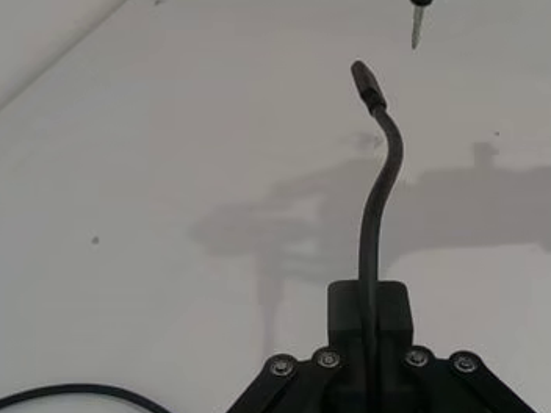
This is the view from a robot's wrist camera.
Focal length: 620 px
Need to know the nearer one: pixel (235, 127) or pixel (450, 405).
pixel (450, 405)
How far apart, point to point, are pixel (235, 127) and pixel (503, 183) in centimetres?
~20.1cm
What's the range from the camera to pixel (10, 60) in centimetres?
~51.4cm
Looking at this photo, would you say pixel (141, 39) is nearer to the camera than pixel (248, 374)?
no
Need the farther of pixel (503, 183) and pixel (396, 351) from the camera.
pixel (503, 183)
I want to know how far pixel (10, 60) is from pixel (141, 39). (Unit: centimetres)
~11.5cm
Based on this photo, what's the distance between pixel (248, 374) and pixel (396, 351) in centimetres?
~17.0cm
